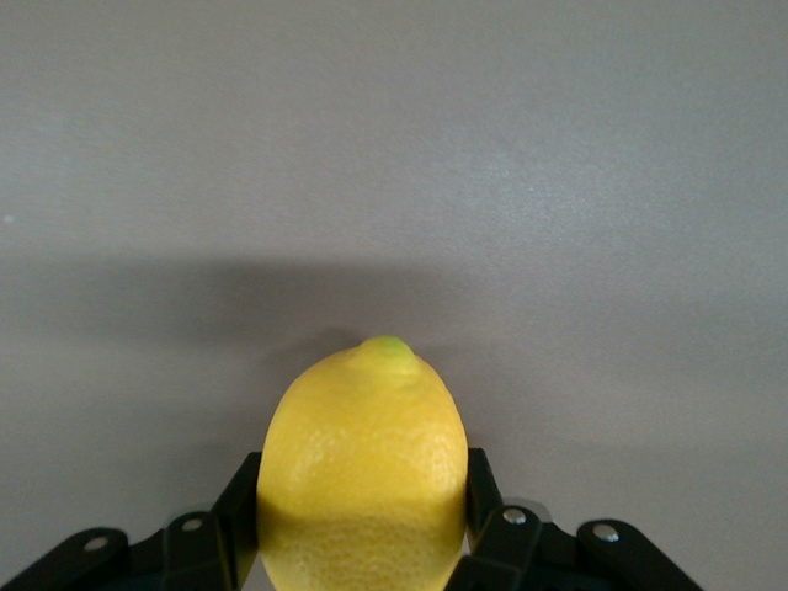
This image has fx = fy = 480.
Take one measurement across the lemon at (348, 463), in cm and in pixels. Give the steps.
True size ≈ 5.9 cm
Edges: (261, 463), (466, 463)
Size in the image = 466 - 261 = 205 px
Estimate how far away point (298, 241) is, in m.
0.176
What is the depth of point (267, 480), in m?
0.133
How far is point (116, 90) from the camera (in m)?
0.171
